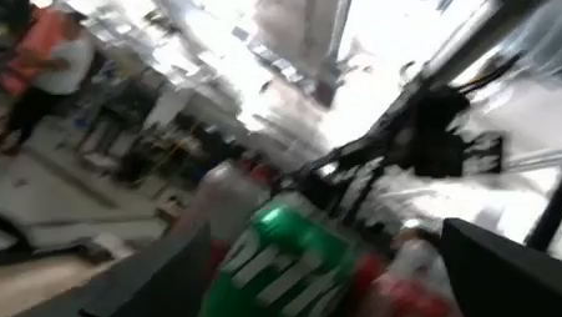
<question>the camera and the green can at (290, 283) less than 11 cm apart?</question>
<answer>No.</answer>
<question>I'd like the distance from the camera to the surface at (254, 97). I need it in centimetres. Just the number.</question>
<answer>585.6</answer>
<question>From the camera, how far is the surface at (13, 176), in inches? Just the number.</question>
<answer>150.6</answer>
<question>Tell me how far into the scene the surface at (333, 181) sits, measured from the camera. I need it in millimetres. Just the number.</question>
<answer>862</answer>
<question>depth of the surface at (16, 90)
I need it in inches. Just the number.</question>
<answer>171.2</answer>
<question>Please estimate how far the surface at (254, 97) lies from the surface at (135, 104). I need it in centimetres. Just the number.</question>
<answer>170.6</answer>
